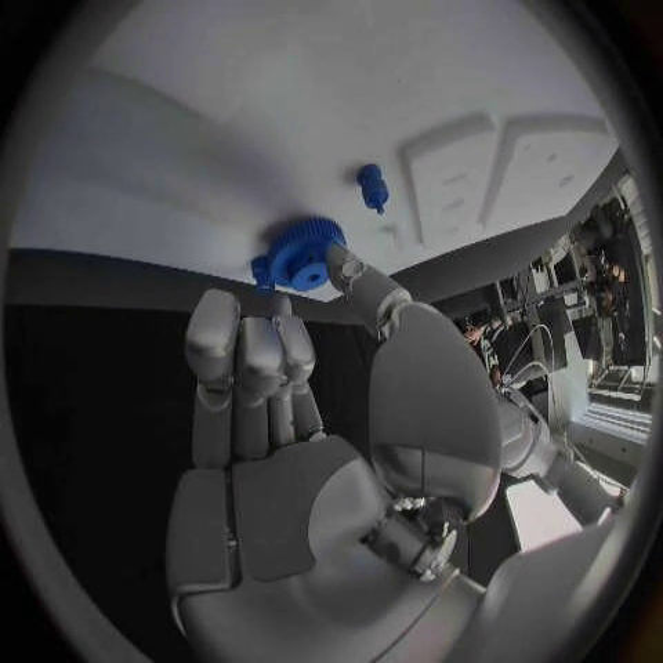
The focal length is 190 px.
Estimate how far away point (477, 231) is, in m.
0.155
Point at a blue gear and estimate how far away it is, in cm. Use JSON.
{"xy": [297, 261], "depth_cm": 12.7}
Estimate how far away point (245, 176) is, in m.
0.075
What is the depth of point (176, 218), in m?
0.081
